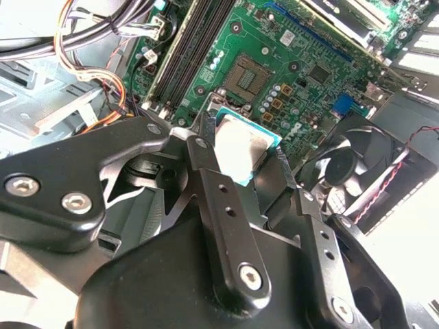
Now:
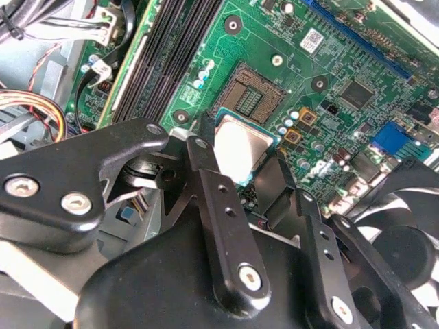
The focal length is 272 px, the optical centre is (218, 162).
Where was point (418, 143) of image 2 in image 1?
[362, 107]
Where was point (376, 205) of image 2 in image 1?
[332, 145]
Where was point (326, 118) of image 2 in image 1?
[299, 91]
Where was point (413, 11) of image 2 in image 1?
[335, 18]
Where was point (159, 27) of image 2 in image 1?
[188, 29]
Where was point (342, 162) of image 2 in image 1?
[312, 122]
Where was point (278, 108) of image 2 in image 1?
[267, 84]
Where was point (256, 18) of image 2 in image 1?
[251, 23]
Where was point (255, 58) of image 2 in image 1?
[250, 49]
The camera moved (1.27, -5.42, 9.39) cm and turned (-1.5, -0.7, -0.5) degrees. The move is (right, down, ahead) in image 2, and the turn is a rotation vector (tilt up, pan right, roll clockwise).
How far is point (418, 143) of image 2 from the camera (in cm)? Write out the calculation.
Same point in image 1: (362, 107)
Lens distortion: small
Without the rotation = (362, 107) rotated by (1.5, 0.7, 0.5) degrees = (368, 100)
Parallax in x = 368 − 418 = -50 px
Pixels from centre = 368 − 218 = 150 px
Depth = (focal length × move right − pixels from centre × move ahead) ÷ parallax = (272 × 1.27 − 150 × 9.39) ÷ (-50) = (345.44 − 1408.5) ÷ (-50) = -1063.06 ÷ (-50) = 21.3 cm
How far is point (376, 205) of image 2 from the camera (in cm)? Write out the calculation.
Same point in image 1: (332, 145)
Lens distortion: small
Without the rotation = (332, 145) rotated by (1.5, 0.7, 0.5) degrees = (336, 139)
Parallax in y = 139 − 205 = -66 px
Pixels from centre = 139 − 162 = -23 px
Depth = (focal length × move down − pixels from centre × move ahead) ÷ parallax = (272 × (-5.42) − (-23) × 9.39) ÷ (-66) = (-1474.24 − (-215.97)) ÷ (-66) = -1258.27 ÷ (-66) = 19.1 cm
